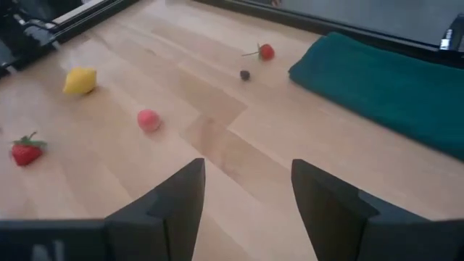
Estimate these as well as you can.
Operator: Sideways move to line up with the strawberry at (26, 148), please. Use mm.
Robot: Something like 307 mm left.
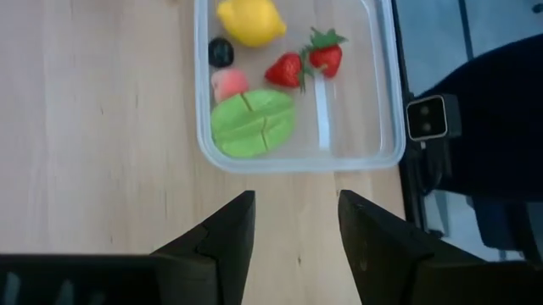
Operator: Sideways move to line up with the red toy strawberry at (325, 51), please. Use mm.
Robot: Something like 40 mm right.
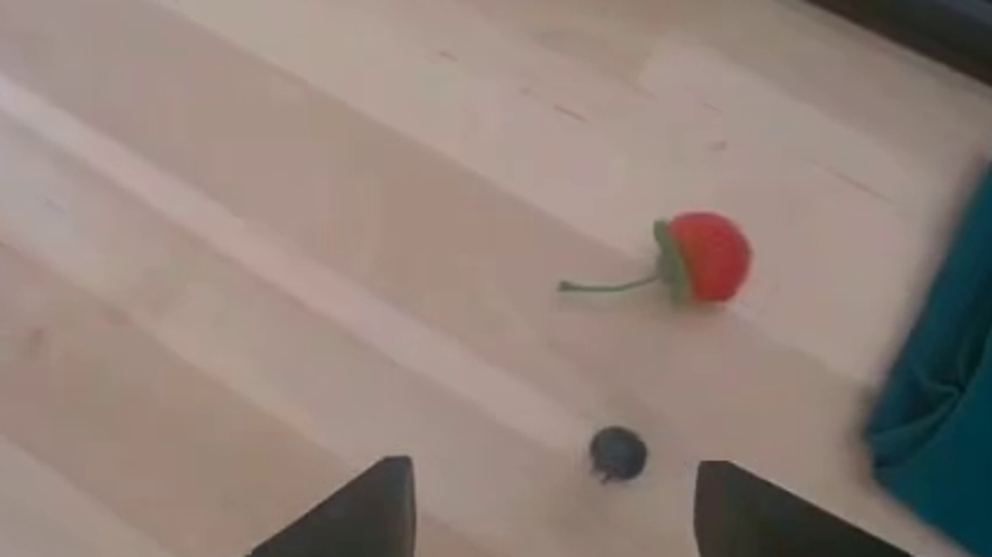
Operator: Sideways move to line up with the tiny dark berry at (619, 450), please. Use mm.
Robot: Something like 24 mm right.
